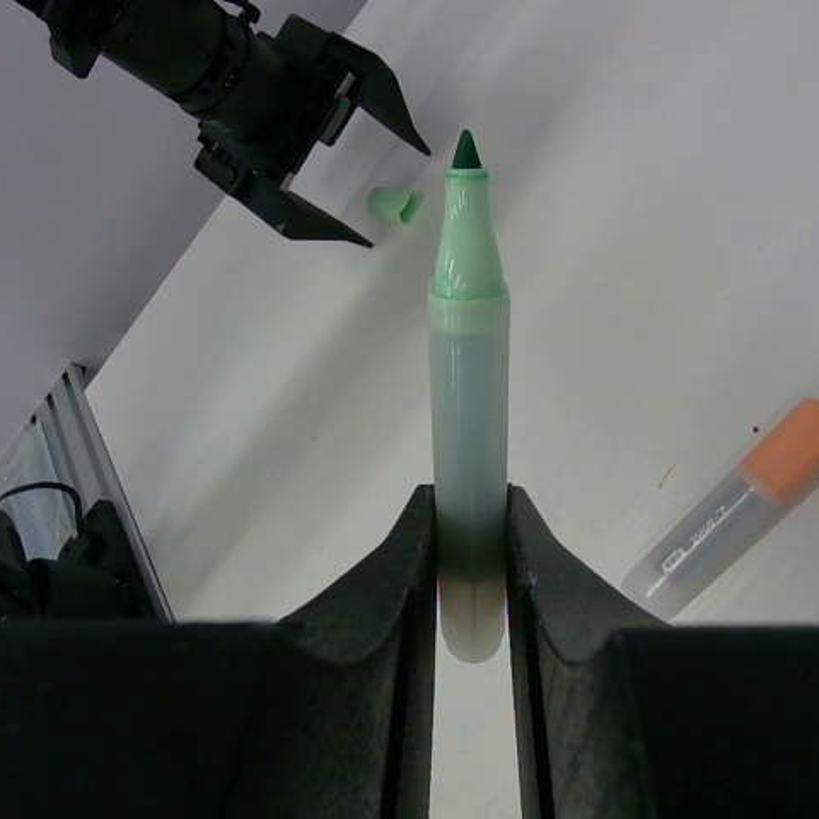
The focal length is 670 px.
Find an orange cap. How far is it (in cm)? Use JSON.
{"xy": [813, 434], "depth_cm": 27.3}
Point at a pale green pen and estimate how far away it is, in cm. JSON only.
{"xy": [468, 299], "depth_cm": 10.9}
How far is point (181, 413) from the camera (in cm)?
55.8
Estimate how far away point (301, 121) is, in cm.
39.3
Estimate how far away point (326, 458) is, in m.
0.446
